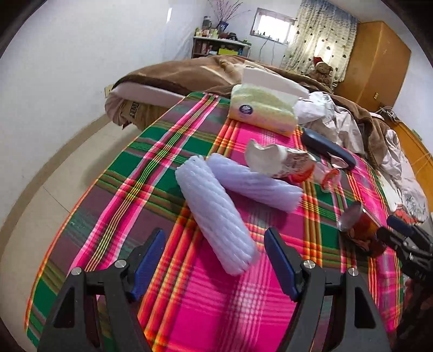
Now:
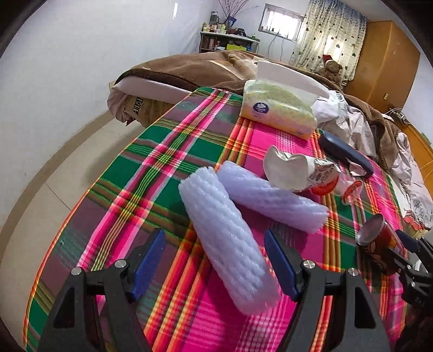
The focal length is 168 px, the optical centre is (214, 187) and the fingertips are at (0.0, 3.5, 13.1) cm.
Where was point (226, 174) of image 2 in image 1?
[213, 162]
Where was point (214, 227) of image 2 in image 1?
[204, 201]
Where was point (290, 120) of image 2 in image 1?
[273, 120]
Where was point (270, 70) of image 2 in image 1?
[254, 76]
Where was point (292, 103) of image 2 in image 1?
[274, 104]
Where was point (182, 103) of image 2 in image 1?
[176, 107]
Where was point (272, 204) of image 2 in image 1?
[253, 186]
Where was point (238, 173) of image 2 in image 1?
[224, 161]
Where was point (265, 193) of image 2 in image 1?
[246, 177]
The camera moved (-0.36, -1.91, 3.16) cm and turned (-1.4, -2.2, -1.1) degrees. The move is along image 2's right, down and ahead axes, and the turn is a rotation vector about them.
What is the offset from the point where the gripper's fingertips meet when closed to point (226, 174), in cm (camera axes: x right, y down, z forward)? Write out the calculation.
Same point in image 1: (213, 162)
Lens distortion: small
With the camera's turn undone = (213, 162) rotated by (1.4, 2.2, 1.1) degrees = (220, 158)
Shift in y = 158 − 174 = -16 px
Pixels from centre = 158 − 187 = -29 px
Depth = (focal length × move down − pixels from centre × move ahead) ÷ shift = (168 × (-1.91) − (-29) × 3.16) ÷ (-16) = (-320.88 − (-91.64)) ÷ (-16) = -229.24 ÷ (-16) = 14.3 cm
Right of the camera = (x − centre x) × depth ÷ focal length = (226 − 214) × 14.3 ÷ 168 = 1.0 cm
Down from the camera = (y − centre y) × depth ÷ focal length = (174 − 187) × 14.3 ÷ 168 = -1.1 cm
Offset = (right, down, depth) − fingertips = (1.0, -1.1, 14.3) − (0.0, 3.5, 13.1) = (1.0, -4.6, 1.2) cm
Would closing now pinch that exact spot? no
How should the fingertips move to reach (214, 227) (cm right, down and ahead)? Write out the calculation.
Same point in image 1: (204, 201)
Lens distortion: small
With the camera's turn undone = (204, 201) rotated by (1.4, 2.2, 1.1) degrees = (210, 197)
Shift in y = 197 − 227 = -30 px
Pixels from centre = 197 − 187 = 10 px
Depth = (focal length × move down − pixels from centre × move ahead) ÷ shift = (168 × (-1.91) − 10 × 3.16) ÷ (-30) = (-320.88 − 31.6) ÷ (-30) = -352.48 ÷ (-30) = 11.7 cm
Right of the camera = (x − centre x) × depth ÷ focal length = (214 − 214) × 11.7 ÷ 168 = 0.0 cm
Down from the camera = (y − centre y) × depth ÷ focal length = (227 − 187) × 11.7 ÷ 168 = 2.8 cm
Offset = (right, down, depth) − fingertips = (0.0, 2.8, 11.7) − (0.0, 3.5, 13.1) = (0.0, -0.7, -1.4) cm
Would closing now pinch that exact spot? yes
